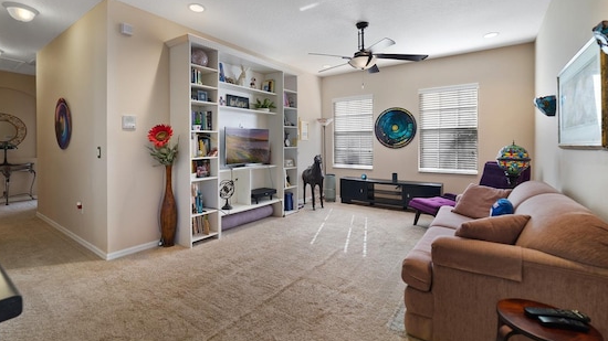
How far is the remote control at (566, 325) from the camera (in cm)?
122.9
